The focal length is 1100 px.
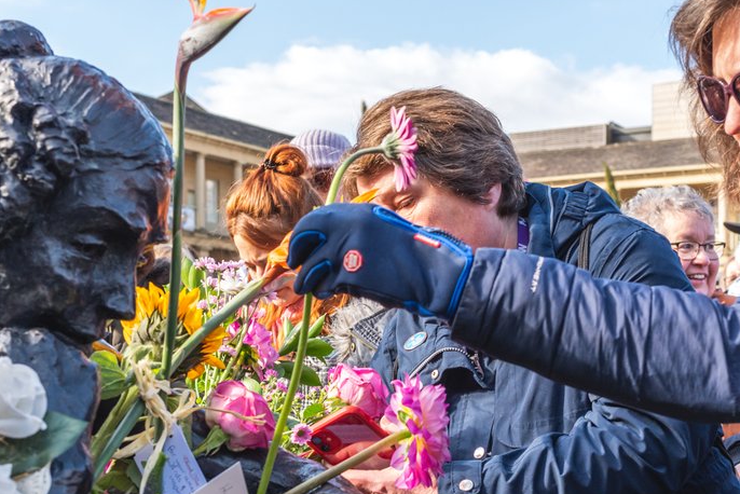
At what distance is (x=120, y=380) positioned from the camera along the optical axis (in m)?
1.21

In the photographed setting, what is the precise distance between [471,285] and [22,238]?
0.50 m

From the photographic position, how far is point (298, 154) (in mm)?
3737

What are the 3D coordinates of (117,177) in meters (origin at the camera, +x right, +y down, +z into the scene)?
(-0.25, -0.07, 1.07)

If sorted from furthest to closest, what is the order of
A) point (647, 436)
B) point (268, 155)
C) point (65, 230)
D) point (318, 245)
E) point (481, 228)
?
1. point (268, 155)
2. point (481, 228)
3. point (647, 436)
4. point (318, 245)
5. point (65, 230)

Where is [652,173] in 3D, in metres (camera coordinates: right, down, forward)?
(10.45, -2.71, 41.43)

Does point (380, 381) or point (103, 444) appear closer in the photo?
point (103, 444)

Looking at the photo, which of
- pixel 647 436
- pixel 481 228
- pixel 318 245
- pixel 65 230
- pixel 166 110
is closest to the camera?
pixel 65 230

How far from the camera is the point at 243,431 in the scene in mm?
1348

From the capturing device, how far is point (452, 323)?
1266mm

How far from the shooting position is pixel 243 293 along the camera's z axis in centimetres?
122

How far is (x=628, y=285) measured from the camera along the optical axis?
1.34 m

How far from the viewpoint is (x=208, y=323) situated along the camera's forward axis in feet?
3.98

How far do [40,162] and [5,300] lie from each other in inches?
5.8

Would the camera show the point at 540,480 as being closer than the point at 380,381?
No

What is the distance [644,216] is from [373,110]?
301cm

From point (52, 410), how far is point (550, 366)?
0.58 metres

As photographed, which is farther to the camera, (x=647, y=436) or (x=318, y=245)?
(x=647, y=436)

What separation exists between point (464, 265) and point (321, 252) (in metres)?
0.17

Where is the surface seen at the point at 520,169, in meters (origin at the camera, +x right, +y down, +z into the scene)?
(0.33, -0.17, 2.42)

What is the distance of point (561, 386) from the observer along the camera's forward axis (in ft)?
7.18

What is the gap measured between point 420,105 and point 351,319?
33.6 inches

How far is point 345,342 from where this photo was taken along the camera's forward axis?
271 cm
